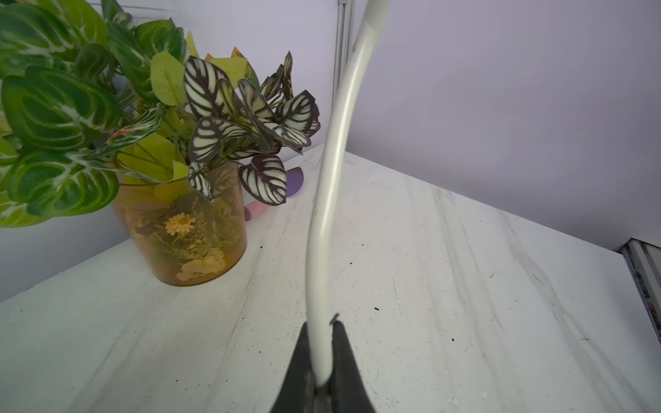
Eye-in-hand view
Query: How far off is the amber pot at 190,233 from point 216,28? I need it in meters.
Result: 0.336 meters
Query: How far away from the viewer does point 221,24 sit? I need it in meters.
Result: 0.403 meters
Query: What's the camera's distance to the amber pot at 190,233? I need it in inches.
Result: 11.2 inches
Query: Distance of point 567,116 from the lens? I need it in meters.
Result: 0.447 meters
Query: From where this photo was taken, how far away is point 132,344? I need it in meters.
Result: 0.271 meters
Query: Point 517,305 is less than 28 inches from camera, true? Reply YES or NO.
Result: YES
